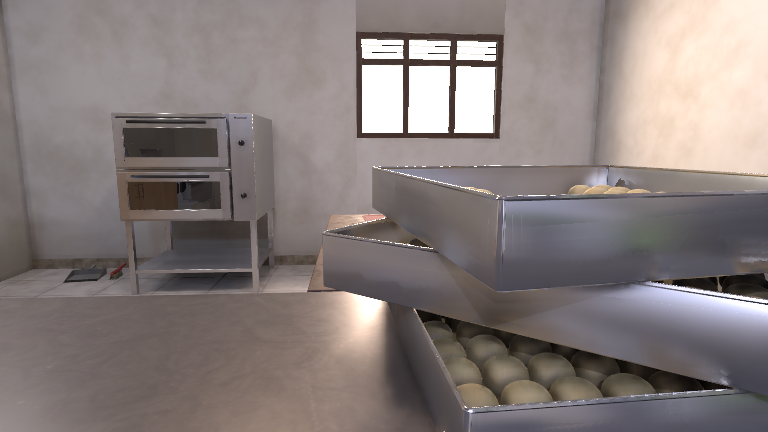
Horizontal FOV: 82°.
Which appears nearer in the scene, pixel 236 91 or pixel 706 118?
pixel 706 118

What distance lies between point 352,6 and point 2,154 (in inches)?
121.69

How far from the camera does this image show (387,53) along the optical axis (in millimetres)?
3928

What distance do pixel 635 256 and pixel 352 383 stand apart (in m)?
0.273

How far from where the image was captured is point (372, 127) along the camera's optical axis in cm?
401.8

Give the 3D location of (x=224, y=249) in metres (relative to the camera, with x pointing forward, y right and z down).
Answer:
(3.873, -1.392, 0.292)

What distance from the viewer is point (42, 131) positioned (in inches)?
147.59

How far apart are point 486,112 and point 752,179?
3670mm

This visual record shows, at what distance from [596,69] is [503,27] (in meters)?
0.937

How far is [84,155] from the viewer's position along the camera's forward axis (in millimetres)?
3803

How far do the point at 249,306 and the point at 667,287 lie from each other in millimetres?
513

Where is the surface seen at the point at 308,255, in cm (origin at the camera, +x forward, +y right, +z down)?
(406.5, -69.1, 36.2)

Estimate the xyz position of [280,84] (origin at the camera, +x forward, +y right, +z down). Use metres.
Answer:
(3.828, -0.893, -1.134)

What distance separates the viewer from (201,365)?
463 millimetres

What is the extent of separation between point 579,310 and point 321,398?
23.6 centimetres

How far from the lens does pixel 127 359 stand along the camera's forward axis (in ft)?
1.561

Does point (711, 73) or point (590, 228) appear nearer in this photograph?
point (590, 228)

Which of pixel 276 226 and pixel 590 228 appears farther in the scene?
pixel 276 226

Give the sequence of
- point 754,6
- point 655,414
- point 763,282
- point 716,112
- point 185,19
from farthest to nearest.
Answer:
point 185,19 > point 716,112 > point 754,6 > point 763,282 > point 655,414

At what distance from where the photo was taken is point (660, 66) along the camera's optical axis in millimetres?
3228

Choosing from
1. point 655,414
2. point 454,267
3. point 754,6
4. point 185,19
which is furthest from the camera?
point 185,19

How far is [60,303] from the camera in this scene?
0.644 m

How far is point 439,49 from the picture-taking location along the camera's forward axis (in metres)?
3.955
